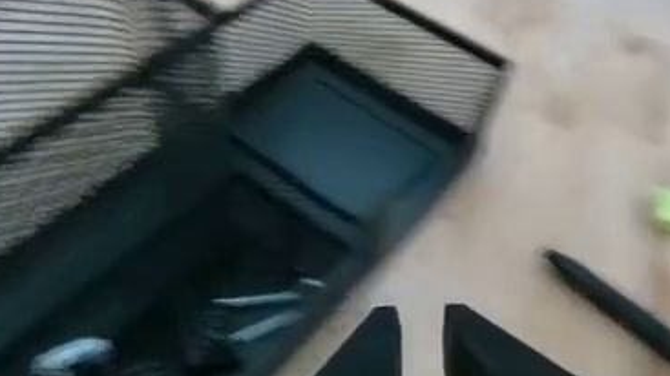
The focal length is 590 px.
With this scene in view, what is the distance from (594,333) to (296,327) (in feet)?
0.376

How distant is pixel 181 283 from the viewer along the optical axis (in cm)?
20.6

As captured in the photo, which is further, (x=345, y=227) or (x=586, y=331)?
(x=586, y=331)

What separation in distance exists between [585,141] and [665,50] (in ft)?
0.346

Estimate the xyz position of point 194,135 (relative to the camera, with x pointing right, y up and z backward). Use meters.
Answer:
(-0.046, 0.017, -0.198)

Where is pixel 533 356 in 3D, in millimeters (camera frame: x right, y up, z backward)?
(28, -23, -79)

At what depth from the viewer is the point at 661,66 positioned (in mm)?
329

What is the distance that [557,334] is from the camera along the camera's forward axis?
0.219m

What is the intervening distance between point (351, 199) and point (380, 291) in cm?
4.2

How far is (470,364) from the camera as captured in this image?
0.084m

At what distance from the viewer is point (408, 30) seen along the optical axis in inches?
10.13

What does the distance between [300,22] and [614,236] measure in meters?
0.173

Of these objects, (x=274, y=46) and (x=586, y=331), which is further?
(x=274, y=46)

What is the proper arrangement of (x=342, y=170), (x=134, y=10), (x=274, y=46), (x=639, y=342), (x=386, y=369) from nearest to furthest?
(x=386, y=369), (x=134, y=10), (x=639, y=342), (x=342, y=170), (x=274, y=46)

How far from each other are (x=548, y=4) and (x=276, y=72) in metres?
0.180

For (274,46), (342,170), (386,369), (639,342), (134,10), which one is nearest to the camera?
(386,369)

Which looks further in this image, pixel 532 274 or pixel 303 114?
pixel 303 114

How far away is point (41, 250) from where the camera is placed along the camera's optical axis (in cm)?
19.9

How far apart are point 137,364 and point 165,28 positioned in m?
0.105

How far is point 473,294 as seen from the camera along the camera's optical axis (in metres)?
0.227

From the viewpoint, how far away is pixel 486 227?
24.8 centimetres

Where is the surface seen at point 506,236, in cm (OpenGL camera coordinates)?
(7.3, -2.1, -24.6)

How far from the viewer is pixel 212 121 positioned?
19.8cm
